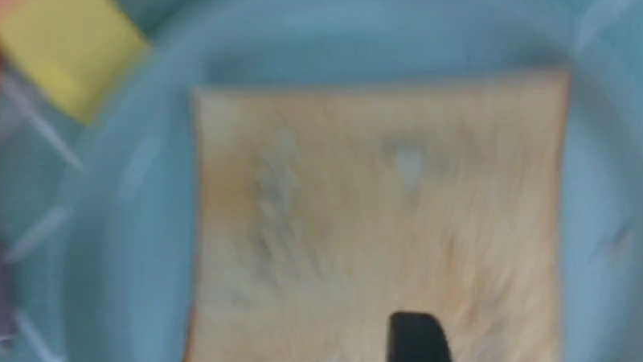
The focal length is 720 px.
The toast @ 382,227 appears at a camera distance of 19.4 cm.
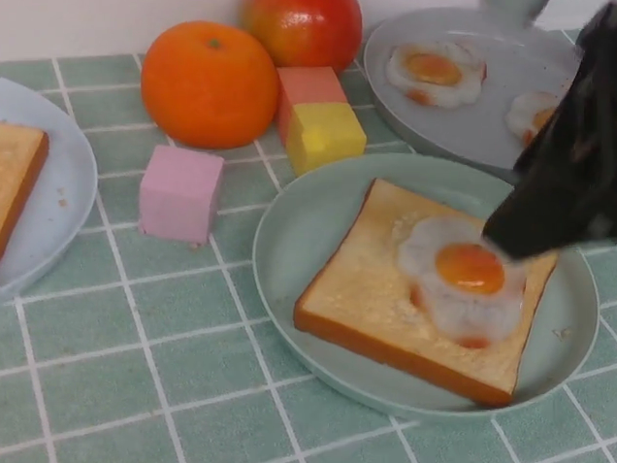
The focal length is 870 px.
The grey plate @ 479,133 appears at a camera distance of 59.4 cm.
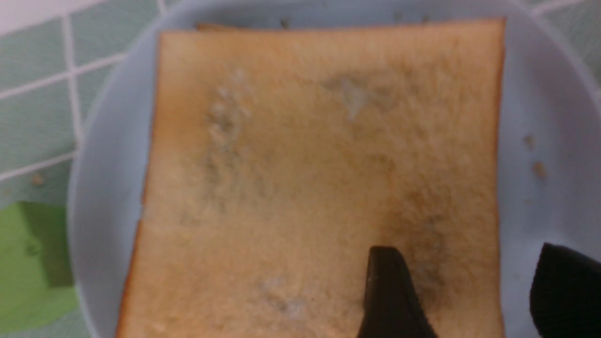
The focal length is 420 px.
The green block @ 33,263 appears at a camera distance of 15.2 cm.
